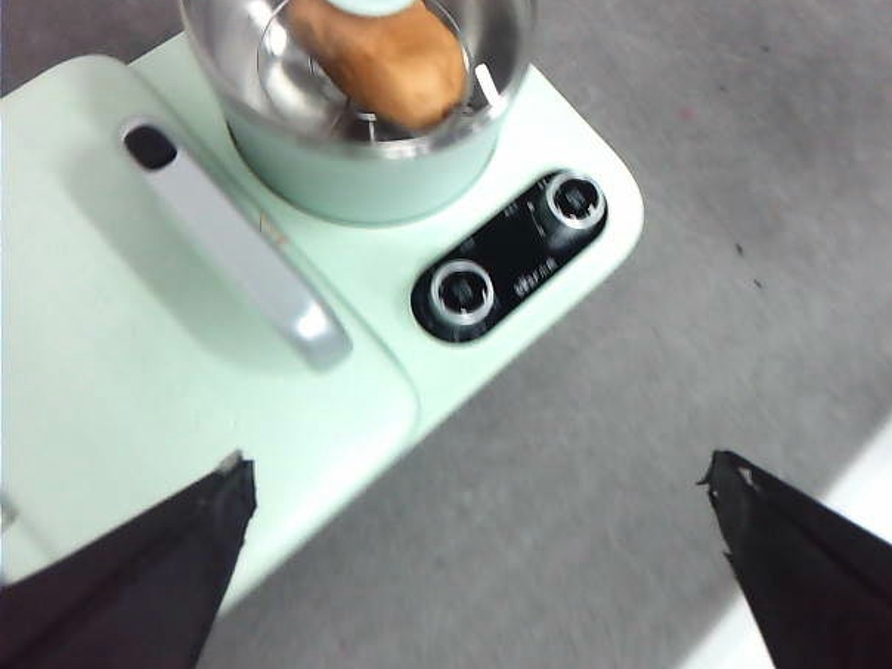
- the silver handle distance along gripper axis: 18 cm.
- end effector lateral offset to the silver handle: Left by 12 cm.
